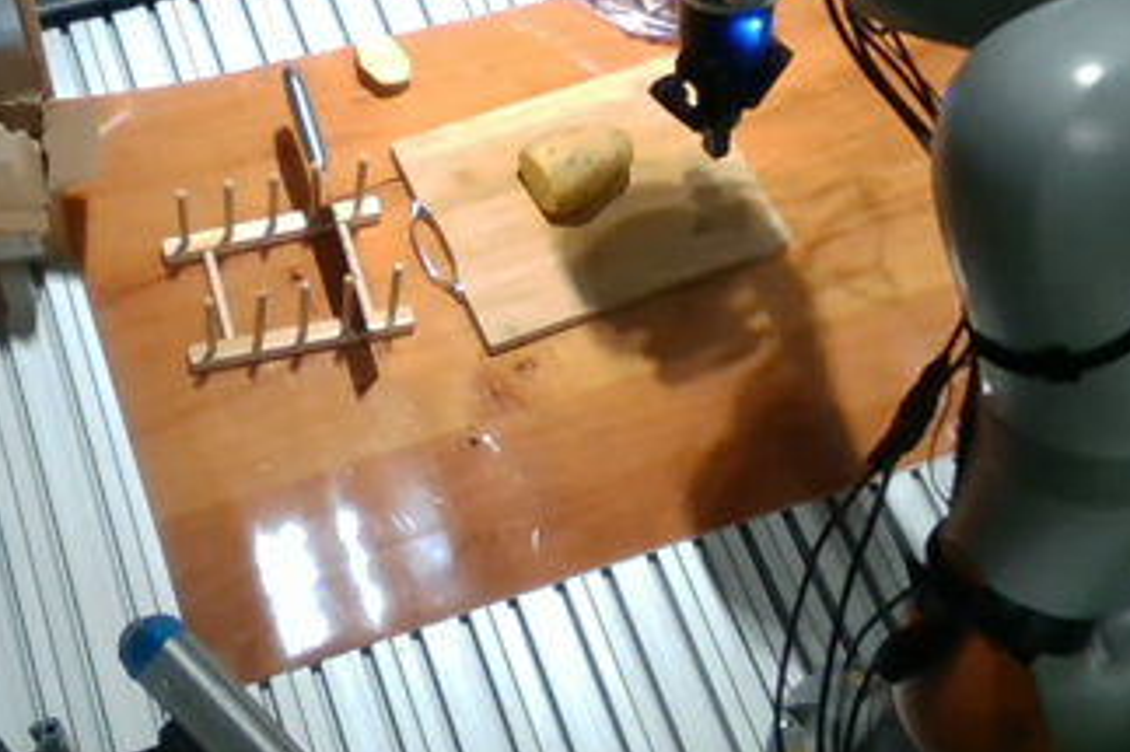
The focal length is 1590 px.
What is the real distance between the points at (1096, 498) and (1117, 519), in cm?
1.8
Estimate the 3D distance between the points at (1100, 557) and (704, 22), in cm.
51.3
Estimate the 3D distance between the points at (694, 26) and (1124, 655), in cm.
55.5
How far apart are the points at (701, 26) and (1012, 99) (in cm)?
45.7
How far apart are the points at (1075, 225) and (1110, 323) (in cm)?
6.9
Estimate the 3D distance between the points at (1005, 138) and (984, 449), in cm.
22.8
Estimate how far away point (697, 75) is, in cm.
126.0
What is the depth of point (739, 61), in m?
1.27
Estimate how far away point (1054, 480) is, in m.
0.90
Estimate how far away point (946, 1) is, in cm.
91.4
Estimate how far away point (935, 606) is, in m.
0.97
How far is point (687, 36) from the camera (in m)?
1.25
